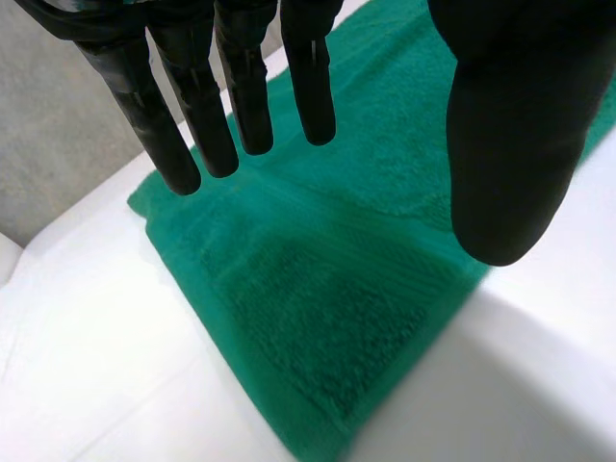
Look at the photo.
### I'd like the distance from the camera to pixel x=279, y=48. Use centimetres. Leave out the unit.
67.1

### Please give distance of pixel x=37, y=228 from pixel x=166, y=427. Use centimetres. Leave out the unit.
59.9

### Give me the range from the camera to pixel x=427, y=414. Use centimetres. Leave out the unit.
12.8

